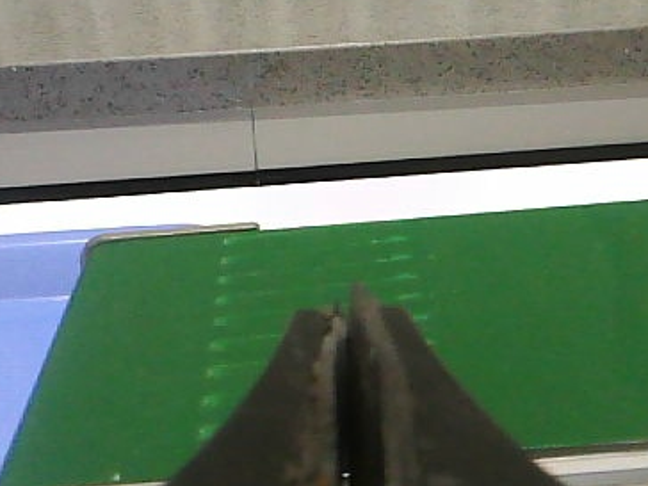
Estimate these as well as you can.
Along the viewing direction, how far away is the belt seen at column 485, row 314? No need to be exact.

about 33 centimeters

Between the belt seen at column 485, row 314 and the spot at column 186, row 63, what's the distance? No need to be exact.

about 30 centimeters

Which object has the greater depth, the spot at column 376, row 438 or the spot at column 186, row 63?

the spot at column 186, row 63

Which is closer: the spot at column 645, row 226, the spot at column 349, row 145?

the spot at column 645, row 226

